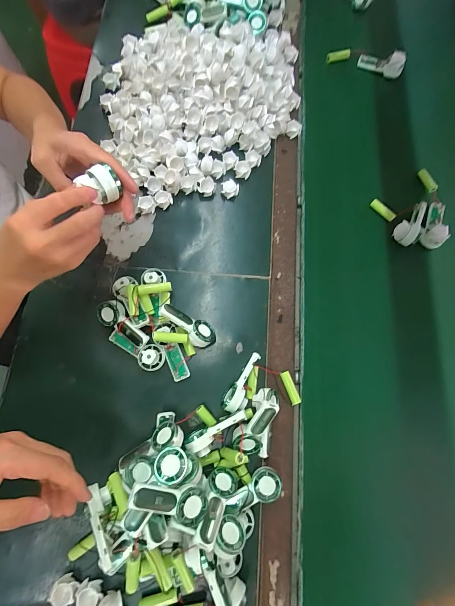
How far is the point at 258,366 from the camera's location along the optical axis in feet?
1.471

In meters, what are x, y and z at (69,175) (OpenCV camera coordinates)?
(-0.190, -0.153, 0.344)

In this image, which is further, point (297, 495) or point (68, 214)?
point (297, 495)

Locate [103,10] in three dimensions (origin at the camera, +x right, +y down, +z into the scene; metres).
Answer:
(-0.367, -0.866, 0.850)

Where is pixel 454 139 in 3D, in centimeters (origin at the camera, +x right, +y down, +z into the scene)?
(62.2, -45.0, 78.9)

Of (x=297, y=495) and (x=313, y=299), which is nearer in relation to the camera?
(x=297, y=495)

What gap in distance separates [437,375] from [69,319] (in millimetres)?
692

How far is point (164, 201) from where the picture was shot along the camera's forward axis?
1.680ft

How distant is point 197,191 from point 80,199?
0.274 meters

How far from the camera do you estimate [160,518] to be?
1.112ft

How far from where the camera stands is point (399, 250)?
562 mm

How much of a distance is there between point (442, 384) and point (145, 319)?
0.573 meters

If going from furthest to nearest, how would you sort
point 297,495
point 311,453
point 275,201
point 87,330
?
1. point 311,453
2. point 275,201
3. point 87,330
4. point 297,495

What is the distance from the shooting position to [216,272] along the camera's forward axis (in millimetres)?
499

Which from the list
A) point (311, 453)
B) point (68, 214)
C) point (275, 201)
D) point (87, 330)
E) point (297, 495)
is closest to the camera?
point (68, 214)

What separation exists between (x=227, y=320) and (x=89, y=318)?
0.232 m

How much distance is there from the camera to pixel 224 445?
1.400 ft

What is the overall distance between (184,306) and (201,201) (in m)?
0.205

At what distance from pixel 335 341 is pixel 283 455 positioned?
281mm

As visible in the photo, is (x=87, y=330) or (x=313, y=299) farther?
(x=313, y=299)

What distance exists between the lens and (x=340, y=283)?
0.599m

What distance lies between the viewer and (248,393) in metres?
0.431

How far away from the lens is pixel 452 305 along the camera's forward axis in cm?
56.2
